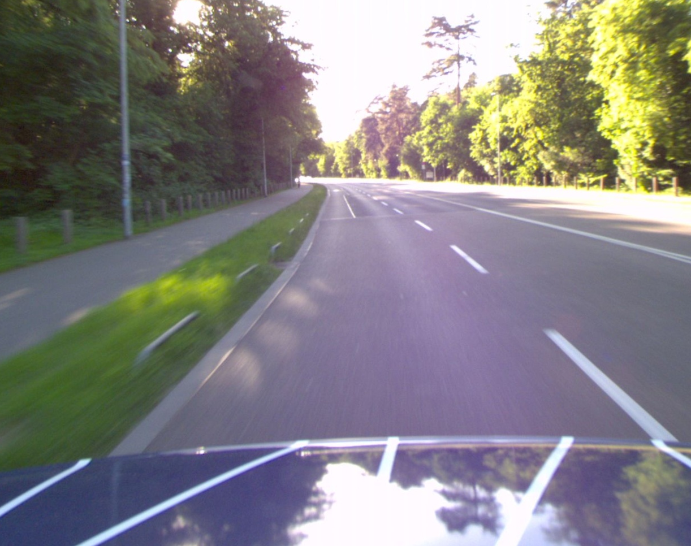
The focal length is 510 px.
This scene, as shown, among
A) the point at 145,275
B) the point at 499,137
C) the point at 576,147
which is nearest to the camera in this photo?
the point at 145,275

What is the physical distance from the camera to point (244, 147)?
37444 millimetres

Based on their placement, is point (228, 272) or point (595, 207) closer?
point (228, 272)

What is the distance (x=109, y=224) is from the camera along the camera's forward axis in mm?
16962

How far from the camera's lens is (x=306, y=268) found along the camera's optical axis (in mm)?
9807

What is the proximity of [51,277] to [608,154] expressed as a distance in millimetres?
32864

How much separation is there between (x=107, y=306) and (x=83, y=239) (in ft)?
25.7

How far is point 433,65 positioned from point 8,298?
244ft

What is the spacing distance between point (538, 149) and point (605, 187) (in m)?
8.00

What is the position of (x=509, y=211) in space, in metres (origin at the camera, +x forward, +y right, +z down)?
(19.36, 6.41, -2.40)

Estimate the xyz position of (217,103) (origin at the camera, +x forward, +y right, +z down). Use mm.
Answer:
(32952, -8212, -11052)

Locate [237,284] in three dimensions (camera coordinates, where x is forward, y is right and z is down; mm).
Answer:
(7986, -1554, 117)

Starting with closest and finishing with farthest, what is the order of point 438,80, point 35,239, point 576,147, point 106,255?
1. point 106,255
2. point 35,239
3. point 576,147
4. point 438,80

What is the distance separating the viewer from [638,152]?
84.2ft

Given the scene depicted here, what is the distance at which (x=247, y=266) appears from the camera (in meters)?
9.11

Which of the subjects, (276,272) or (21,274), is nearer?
(276,272)

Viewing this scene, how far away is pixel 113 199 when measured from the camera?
18.1m

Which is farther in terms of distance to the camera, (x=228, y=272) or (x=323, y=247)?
(x=323, y=247)

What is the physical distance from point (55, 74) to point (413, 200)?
61.8 feet

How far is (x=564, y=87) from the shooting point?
123 feet

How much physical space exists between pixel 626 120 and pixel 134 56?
21.8 meters

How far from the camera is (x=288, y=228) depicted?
15.2 m

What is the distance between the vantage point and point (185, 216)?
21666mm
